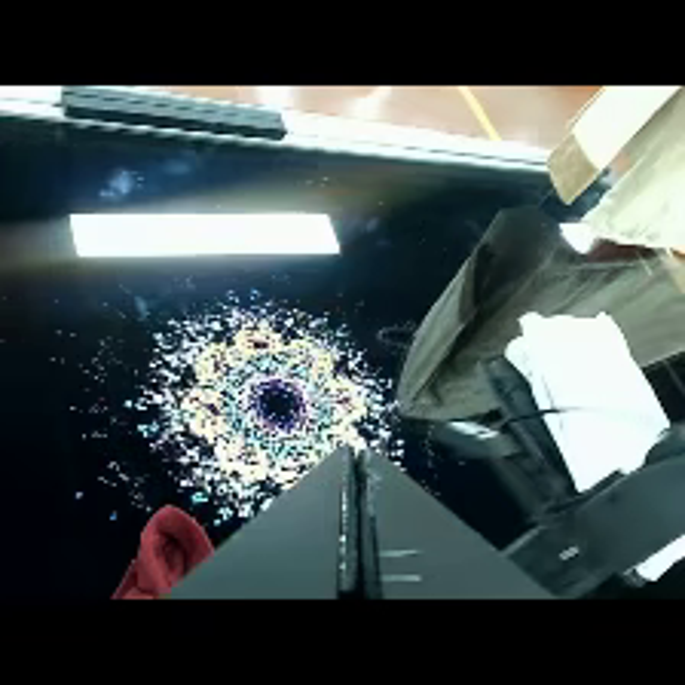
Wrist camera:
Say whether point <380, 423> sits closer to the lens than point <111, 383> does. Reply YES or NO.
NO.
Compute the depth of point <588, 307> in camera coordinates. (in centimetres) A rough figure will do. Just the number.
109
Point <405, 246> or point <233, 304>: which one is nearer the camera?
point <233, 304>
Looking at this photo, is point <402, 313> or point <356, 408> farther from where the picture was taken?
point <402, 313>
Point <588, 307> from point <356, 408>, distance (centimetres)? A rough figure will do. Just the number.
49
